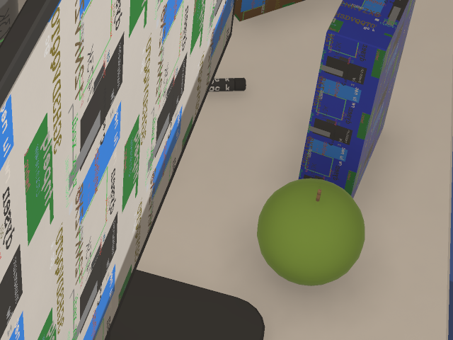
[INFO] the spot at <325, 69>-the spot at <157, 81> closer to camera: the spot at <157, 81>
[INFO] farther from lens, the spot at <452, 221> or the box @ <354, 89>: the spot at <452, 221>
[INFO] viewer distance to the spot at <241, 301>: 91 centimetres
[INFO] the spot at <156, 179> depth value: 79 centimetres
